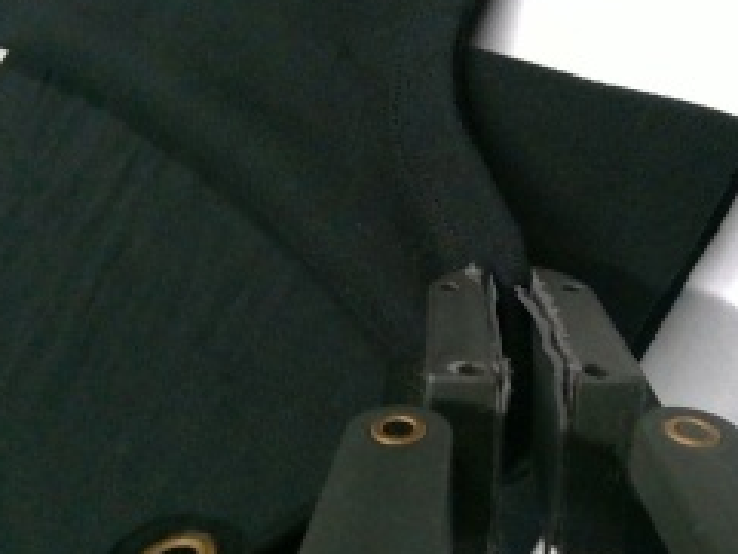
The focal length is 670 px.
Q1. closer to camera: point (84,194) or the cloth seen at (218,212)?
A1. the cloth seen at (218,212)

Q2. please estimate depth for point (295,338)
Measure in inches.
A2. 6.5in

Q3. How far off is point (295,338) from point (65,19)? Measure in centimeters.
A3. 23.7cm

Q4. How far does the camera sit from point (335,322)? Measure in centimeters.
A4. 15.8cm

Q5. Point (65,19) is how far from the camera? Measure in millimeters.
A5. 319mm

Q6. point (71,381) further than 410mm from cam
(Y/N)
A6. N

